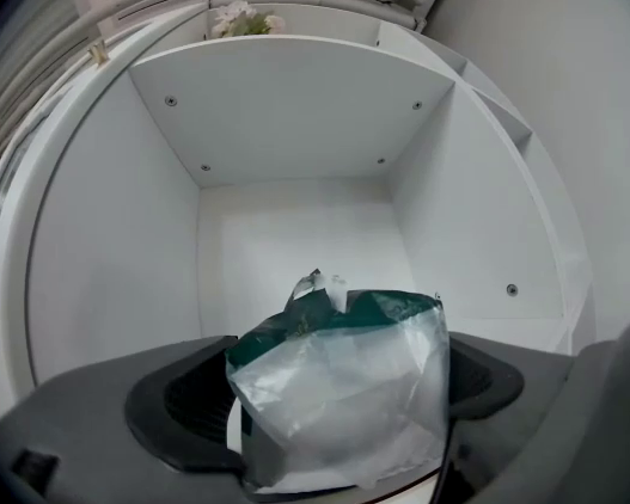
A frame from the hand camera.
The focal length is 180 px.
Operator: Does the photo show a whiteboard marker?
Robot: no
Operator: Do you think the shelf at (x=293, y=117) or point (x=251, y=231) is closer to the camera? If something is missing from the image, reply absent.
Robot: shelf at (x=293, y=117)
